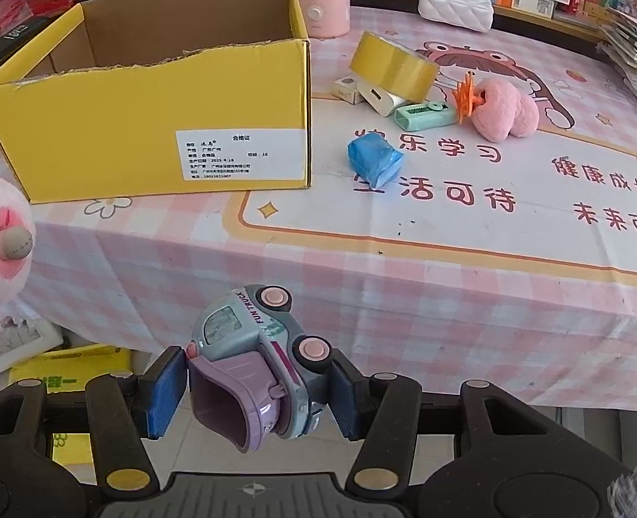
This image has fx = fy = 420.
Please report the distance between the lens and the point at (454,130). about 37.0 cm
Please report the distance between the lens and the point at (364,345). about 31.2 cm
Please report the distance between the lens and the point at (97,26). about 35.9 cm
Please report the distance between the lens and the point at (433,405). about 8.9 cm
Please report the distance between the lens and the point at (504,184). about 32.3 cm
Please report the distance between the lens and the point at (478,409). about 8.0 cm
